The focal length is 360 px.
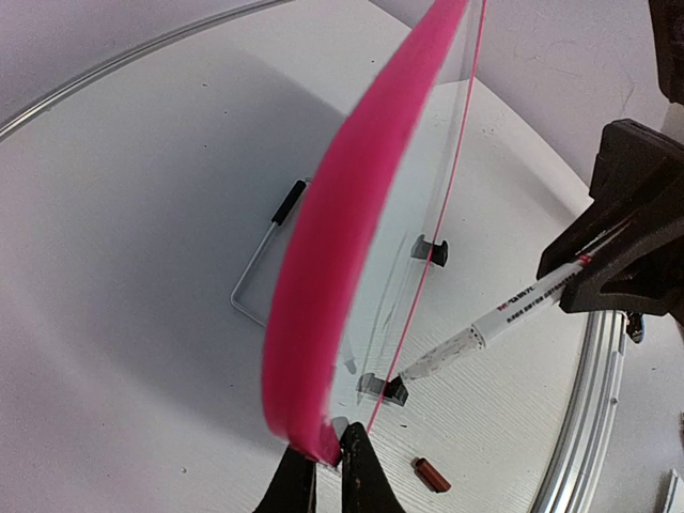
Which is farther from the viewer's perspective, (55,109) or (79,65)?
(79,65)

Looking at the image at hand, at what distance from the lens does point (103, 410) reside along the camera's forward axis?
21.9cm

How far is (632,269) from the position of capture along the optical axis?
0.116 m

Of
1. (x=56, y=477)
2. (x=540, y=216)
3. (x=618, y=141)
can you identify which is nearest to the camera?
(x=618, y=141)

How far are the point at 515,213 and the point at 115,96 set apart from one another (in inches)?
21.33

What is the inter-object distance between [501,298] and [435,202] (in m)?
0.141

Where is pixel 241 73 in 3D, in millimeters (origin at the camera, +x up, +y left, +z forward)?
(223, 116, 414)

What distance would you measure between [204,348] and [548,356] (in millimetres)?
394

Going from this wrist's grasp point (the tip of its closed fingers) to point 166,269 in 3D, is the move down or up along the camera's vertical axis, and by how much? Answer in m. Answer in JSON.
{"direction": "up", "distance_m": 0.035}

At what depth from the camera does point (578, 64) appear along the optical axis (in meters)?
0.510

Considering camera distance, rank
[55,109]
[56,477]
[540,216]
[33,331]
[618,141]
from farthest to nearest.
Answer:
[540,216] → [55,109] → [33,331] → [56,477] → [618,141]

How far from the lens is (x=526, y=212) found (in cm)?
49.0

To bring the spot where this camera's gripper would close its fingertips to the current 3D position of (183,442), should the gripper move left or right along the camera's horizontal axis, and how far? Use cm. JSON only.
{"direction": "left", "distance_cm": 11.3}

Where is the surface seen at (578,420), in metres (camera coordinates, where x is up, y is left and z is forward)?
(-0.215, -0.310, 0.352)

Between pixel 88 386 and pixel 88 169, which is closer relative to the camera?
pixel 88 386

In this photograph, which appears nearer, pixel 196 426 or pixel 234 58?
pixel 196 426

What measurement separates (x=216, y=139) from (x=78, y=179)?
0.149m

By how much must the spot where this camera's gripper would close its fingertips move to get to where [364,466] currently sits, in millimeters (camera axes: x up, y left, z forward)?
(5, -7, -24)

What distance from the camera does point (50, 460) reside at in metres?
0.185

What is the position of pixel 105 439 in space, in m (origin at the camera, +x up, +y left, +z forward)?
(-0.142, 0.170, 0.210)

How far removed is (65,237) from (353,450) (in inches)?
12.13

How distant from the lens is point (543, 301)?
107 millimetres

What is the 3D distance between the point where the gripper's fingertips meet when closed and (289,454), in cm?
2.2

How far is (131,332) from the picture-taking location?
25.3cm

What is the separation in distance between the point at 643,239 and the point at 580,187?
0.654 metres

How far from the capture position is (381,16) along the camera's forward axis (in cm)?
61.9

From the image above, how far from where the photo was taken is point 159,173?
31.9 cm
